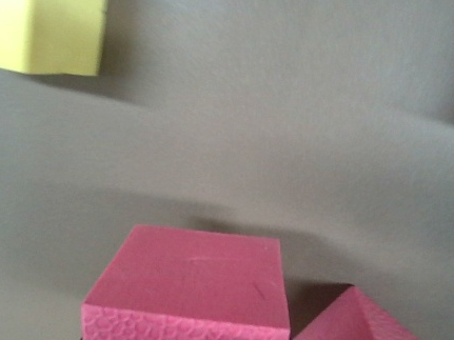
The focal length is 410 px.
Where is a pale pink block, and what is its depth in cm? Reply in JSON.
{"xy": [185, 324], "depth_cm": 11.2}
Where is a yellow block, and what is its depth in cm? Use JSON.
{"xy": [15, 3], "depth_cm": 14.1}
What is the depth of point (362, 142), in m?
0.192
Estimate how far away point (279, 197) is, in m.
0.205
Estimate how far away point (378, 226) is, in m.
0.201
